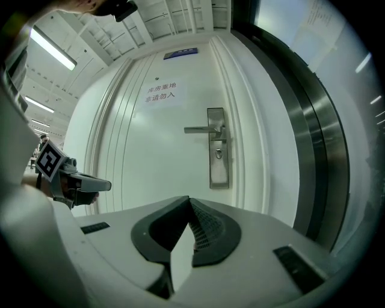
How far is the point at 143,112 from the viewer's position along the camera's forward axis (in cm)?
45.3

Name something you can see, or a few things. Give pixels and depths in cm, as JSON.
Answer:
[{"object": "door", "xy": [150, 139], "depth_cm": 40.9}, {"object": "handle", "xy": [203, 129], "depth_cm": 30.5}, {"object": "lock", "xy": [217, 170], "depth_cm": 33.1}]

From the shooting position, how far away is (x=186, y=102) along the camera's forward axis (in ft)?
1.379

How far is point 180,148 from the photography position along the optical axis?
1.238ft

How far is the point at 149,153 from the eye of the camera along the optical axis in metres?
0.396

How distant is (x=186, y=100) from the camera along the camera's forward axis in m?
0.424

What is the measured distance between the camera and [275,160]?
26.4cm

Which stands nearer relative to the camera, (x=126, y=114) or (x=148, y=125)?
(x=148, y=125)

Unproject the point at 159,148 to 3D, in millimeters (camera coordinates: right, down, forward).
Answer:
(-148, -18, 393)

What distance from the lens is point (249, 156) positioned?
0.939 feet

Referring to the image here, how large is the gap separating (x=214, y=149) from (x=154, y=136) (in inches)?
11.10

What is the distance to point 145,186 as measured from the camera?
368 millimetres

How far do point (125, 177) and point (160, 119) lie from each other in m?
0.342

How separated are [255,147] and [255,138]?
0.110ft

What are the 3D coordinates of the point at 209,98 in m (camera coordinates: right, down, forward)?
(0.087, -0.268, 0.406)

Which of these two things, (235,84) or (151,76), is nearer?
(235,84)

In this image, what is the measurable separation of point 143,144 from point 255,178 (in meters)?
0.487
